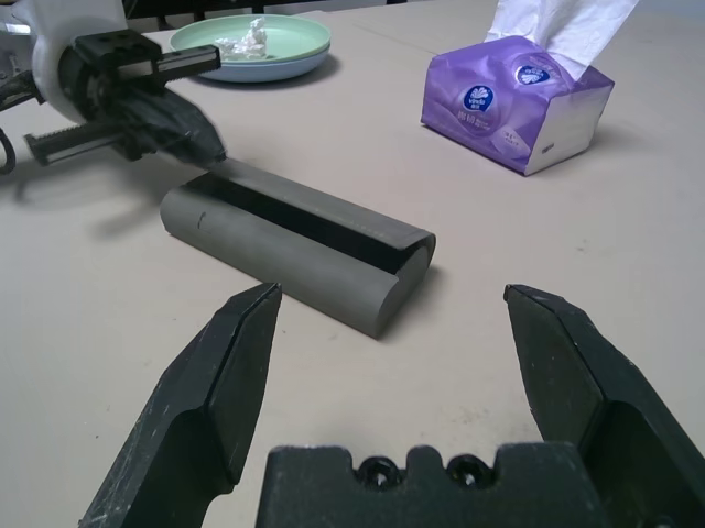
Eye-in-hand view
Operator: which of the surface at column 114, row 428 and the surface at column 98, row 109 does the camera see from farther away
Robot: surface at column 98, row 109
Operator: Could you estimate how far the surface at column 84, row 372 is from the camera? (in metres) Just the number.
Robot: 0.19
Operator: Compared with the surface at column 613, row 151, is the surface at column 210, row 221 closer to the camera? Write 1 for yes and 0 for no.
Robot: 1
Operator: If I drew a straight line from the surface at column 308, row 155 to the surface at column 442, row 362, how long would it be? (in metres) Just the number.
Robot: 0.22
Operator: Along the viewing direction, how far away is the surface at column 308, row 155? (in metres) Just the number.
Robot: 0.36
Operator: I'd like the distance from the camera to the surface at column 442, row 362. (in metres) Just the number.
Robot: 0.20
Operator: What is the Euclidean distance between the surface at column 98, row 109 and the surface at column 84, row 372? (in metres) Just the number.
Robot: 0.16
